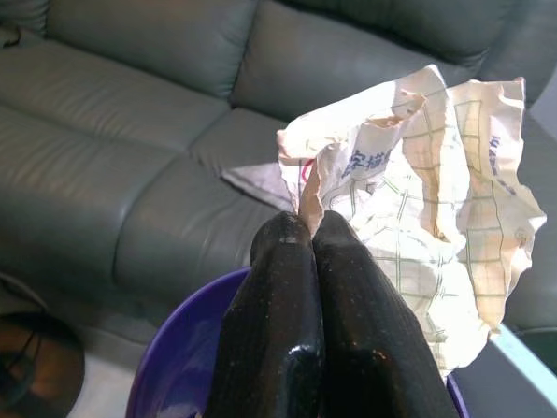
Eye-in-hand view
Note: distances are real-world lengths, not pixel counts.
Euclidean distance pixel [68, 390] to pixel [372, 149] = 91.0 centimetres
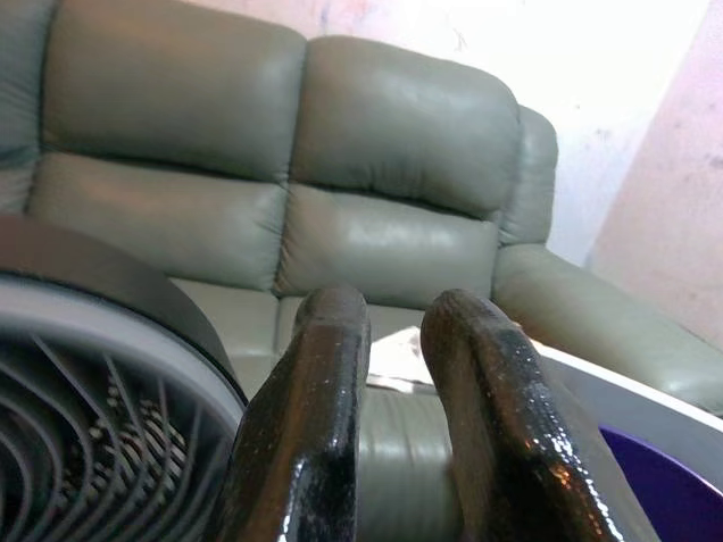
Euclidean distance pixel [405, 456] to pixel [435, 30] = 106.8 centimetres
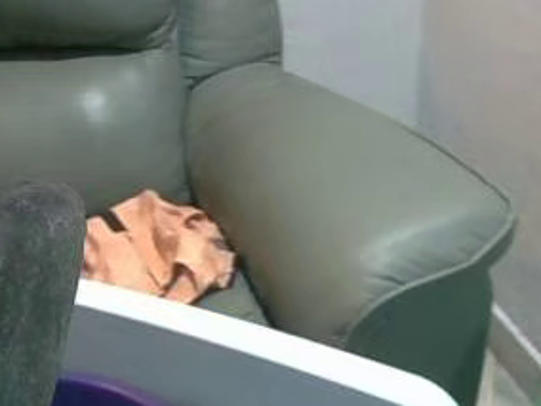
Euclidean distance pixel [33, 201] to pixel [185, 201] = 103.3 centimetres
